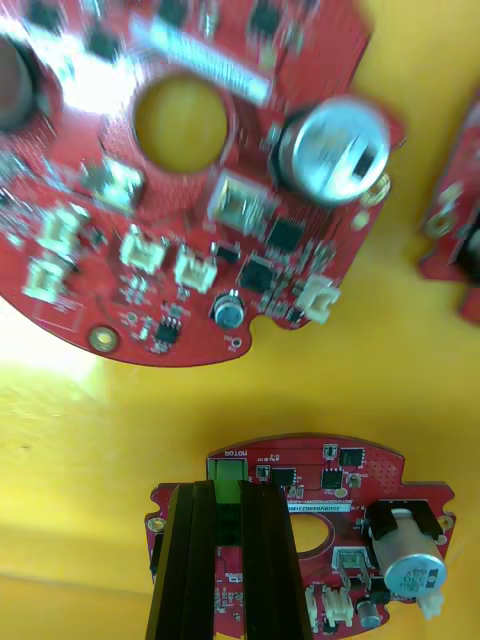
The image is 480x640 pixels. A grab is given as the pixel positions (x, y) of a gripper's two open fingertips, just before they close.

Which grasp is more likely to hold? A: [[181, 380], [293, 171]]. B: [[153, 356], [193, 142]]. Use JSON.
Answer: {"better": "B", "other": "slips"}

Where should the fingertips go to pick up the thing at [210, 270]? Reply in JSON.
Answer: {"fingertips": [[148, 317], [196, 192]]}

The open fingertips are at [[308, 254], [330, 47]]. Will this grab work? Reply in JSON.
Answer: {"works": true}

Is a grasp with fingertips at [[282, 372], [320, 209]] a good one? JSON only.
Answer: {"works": false, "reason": "finger_hits_object"}

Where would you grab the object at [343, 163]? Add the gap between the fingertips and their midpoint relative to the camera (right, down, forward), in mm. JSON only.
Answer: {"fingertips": [[313, 255], [324, 45]], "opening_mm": 38, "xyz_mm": [17, -29, 76]}

